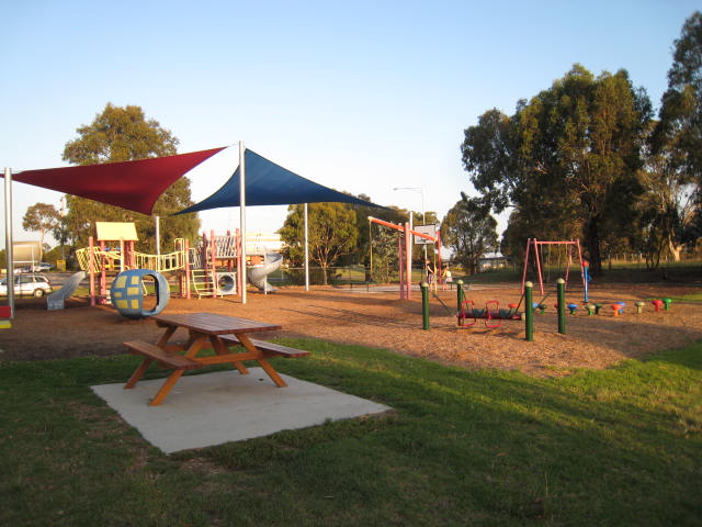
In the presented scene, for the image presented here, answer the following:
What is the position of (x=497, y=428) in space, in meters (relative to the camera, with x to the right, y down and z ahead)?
(1.13, 1.27, 4.38)

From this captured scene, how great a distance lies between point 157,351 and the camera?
583 centimetres

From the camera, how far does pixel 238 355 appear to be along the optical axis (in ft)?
18.7

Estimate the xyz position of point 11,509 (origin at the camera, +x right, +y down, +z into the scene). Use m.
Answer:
(-1.79, 1.30, 3.00)

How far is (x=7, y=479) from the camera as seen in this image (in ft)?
11.2

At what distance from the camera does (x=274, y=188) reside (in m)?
17.5

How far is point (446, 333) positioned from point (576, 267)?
150 ft

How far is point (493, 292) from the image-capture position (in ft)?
72.0

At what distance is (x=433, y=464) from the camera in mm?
3643

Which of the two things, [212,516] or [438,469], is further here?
[438,469]

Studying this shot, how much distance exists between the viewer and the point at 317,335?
34.0ft

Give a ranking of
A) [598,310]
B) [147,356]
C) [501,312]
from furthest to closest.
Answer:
[598,310], [501,312], [147,356]

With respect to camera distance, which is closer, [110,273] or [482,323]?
[482,323]

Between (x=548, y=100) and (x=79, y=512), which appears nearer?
(x=79, y=512)

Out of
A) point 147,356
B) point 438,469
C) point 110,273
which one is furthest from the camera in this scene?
point 110,273

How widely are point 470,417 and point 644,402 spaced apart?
1874 mm

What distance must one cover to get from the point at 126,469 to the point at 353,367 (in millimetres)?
3734

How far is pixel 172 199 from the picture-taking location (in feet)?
153

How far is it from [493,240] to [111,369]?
4697cm

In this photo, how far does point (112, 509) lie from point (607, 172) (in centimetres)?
2915

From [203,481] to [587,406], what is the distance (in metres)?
3.48

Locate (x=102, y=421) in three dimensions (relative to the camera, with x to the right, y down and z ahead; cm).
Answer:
(-208, 132, 477)

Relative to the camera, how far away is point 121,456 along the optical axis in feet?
12.7
